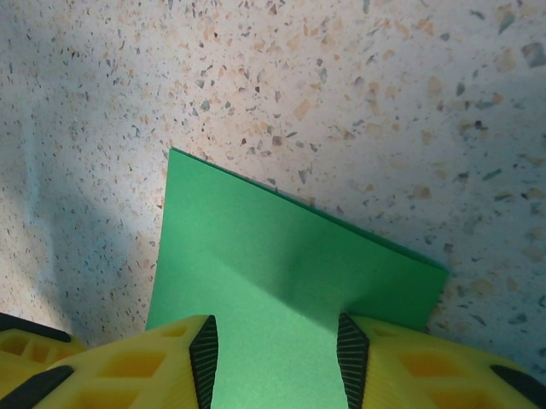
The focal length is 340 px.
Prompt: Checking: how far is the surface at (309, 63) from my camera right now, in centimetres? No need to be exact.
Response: 9

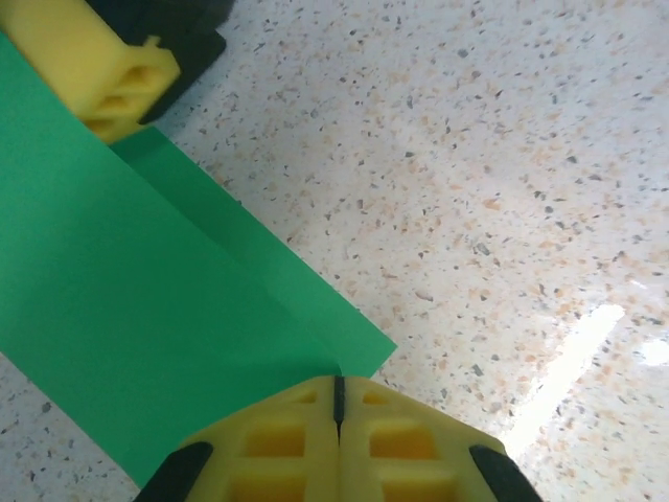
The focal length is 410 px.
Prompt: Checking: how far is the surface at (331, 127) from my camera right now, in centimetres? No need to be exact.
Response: 16

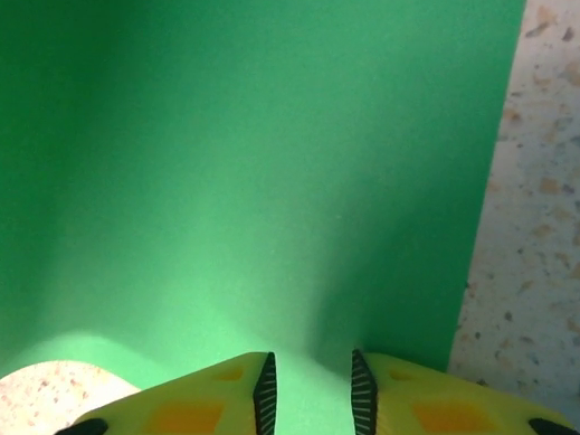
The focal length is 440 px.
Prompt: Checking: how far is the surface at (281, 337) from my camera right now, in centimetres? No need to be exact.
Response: 11

